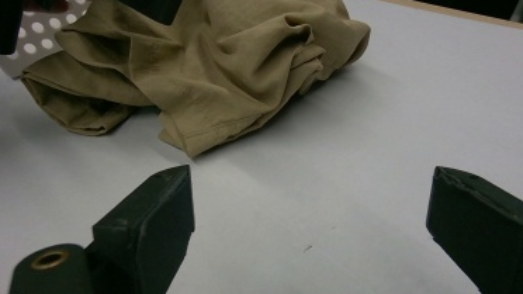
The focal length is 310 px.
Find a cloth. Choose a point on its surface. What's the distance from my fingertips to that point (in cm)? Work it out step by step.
Where the fingertips would meet: at (307, 180), depth ~ 11.2 cm
Cloth: at (197, 64), depth ~ 21.0 cm
Ahead = object depth - fingertip depth = 21.0 - 11.2 = 9.8 cm
Right of the fingertips ~ -6.8 cm
Down from the fingertips ~ -7.4 cm
Total distance = sqrt(ahead**2 + right**2 + down**2) = sqrt(9.8**2 + (-6.8)**2 + (-7.4)**2) = 14.0 cm
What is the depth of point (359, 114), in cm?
23.9
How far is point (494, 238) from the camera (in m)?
0.073
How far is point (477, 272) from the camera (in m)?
0.080
